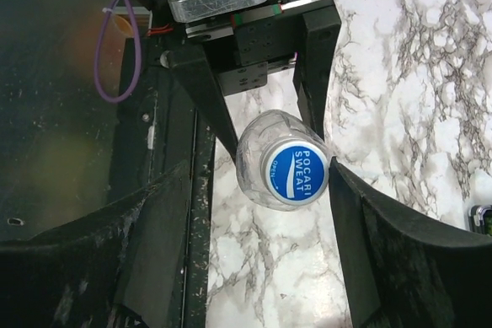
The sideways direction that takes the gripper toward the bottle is right.
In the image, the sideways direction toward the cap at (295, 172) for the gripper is right.
